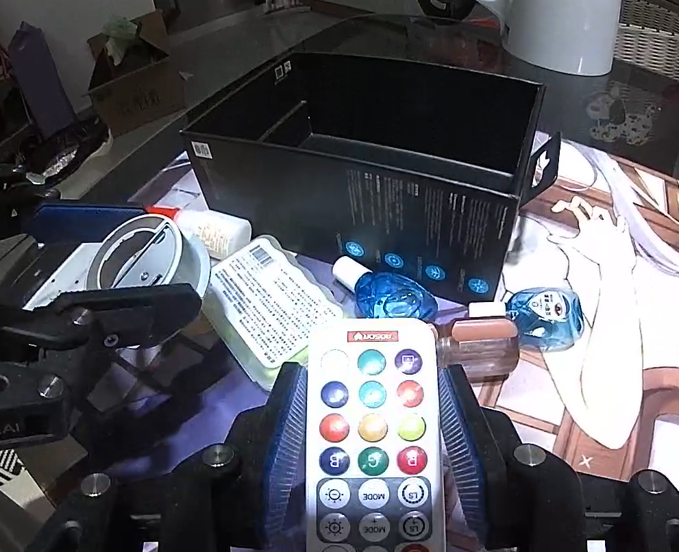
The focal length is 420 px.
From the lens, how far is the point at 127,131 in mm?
1333

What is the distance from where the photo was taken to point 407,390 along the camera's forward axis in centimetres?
11.7

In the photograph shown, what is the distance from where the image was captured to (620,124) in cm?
30.5

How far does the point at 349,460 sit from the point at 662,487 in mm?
79

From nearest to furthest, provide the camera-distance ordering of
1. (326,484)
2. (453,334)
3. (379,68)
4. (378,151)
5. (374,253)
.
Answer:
(326,484)
(453,334)
(374,253)
(379,68)
(378,151)

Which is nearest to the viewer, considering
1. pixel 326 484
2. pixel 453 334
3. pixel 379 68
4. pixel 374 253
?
pixel 326 484

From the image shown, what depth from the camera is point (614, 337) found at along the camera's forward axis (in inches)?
6.94

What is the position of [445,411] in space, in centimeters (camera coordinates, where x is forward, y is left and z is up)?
(11.0, -2.9, -3.8)

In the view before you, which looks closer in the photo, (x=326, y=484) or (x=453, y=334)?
(x=326, y=484)

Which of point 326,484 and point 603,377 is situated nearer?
point 326,484

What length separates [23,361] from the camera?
91 mm

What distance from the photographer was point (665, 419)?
0.14 metres

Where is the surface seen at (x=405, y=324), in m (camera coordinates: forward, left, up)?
(0.127, -0.020, -0.015)

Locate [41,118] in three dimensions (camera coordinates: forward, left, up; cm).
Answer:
(115.5, 108.7, 55.5)

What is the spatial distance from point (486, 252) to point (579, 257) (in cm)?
8.6

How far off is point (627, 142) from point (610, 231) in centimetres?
13.1

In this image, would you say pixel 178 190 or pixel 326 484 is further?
pixel 178 190

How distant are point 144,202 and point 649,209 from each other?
366mm

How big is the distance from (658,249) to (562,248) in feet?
0.23

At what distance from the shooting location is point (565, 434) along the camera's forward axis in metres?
0.15

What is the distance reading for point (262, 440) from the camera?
0.09 metres

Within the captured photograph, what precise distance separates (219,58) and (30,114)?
2.988 ft

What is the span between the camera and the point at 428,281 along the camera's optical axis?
7.92 inches
